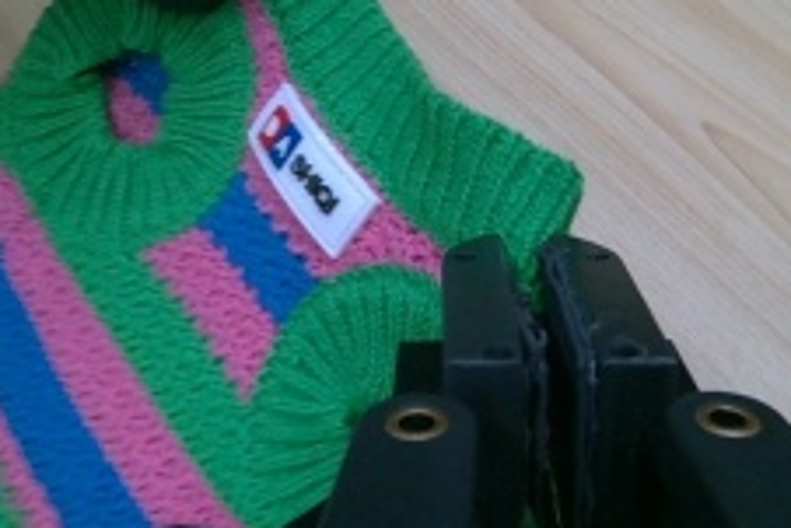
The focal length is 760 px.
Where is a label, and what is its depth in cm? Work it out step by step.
Position in the image: (320, 183)
Endpoints: (281, 192), (334, 151)
Size in pixels = √((334 − 281)² + (192 − 151)²) = 67 px
Real size ≈ 1.3 cm
Distance = focal length × real size ÷ size in pixels = 760 × 1.3 ÷ 67 = 14.7 cm
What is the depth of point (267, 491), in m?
0.126
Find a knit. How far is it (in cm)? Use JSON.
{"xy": [78, 365], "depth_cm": 15.6}
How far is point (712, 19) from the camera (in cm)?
22.9
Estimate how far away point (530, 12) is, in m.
0.233
